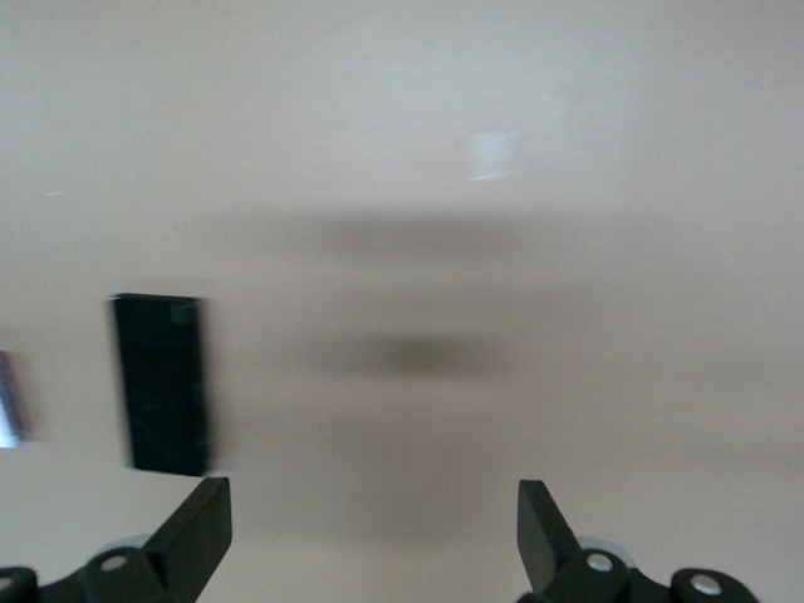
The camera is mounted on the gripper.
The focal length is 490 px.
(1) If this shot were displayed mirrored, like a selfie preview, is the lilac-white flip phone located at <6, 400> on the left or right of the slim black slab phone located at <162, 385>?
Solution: right
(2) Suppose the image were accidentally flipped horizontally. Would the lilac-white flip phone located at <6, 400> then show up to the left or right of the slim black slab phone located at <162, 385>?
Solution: right
